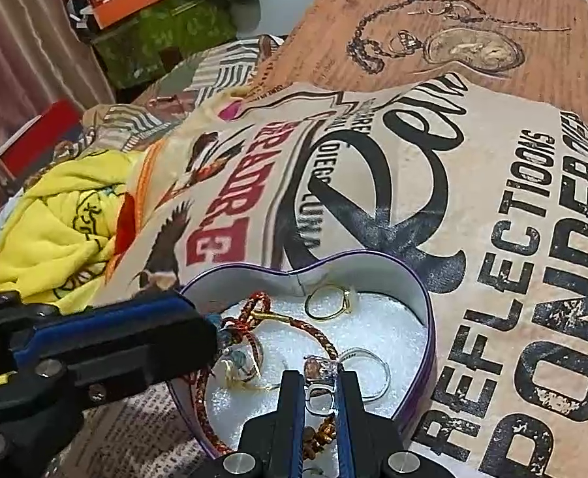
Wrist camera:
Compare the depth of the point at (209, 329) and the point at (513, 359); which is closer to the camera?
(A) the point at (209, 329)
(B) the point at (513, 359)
(A) the point at (209, 329)
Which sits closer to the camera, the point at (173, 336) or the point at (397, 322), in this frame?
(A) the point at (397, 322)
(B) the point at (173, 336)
(B) the point at (173, 336)
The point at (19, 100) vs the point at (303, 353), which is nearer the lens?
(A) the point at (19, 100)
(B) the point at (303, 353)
(B) the point at (303, 353)
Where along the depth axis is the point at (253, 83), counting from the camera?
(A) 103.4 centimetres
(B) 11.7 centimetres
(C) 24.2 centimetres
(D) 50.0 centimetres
(D) 50.0 centimetres
